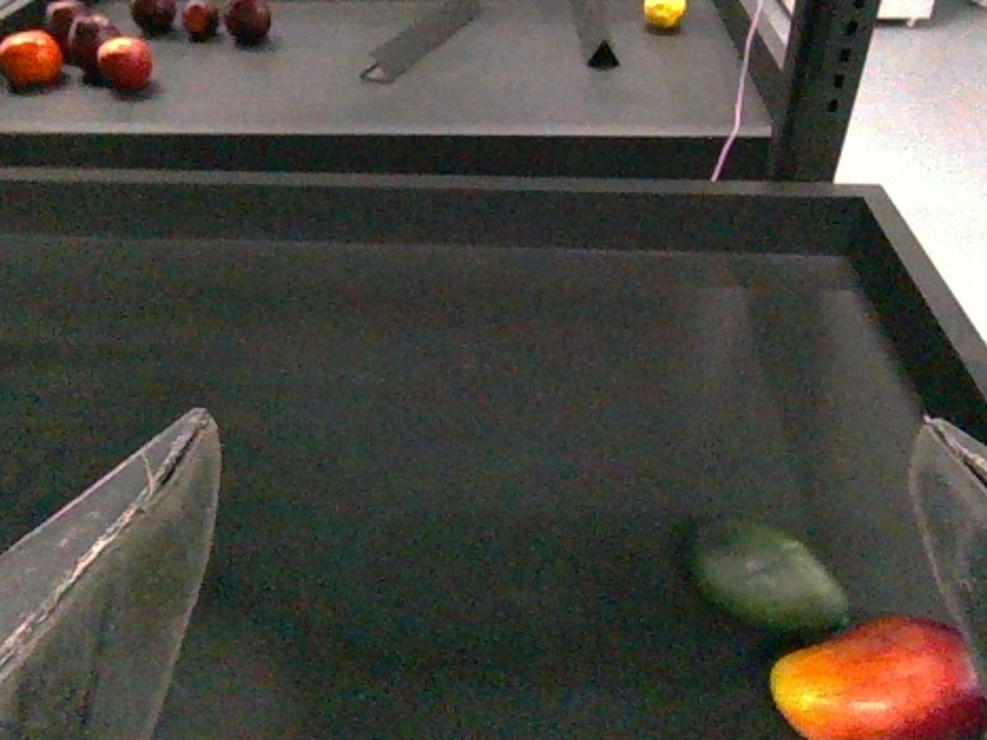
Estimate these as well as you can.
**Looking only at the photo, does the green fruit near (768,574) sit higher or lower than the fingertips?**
lower

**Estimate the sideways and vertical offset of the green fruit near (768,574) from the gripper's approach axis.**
right by 0.150 m and down by 0.334 m

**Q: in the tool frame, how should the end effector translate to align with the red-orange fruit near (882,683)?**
right by 0.191 m and down by 0.335 m

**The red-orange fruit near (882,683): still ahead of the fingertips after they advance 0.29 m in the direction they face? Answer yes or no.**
no

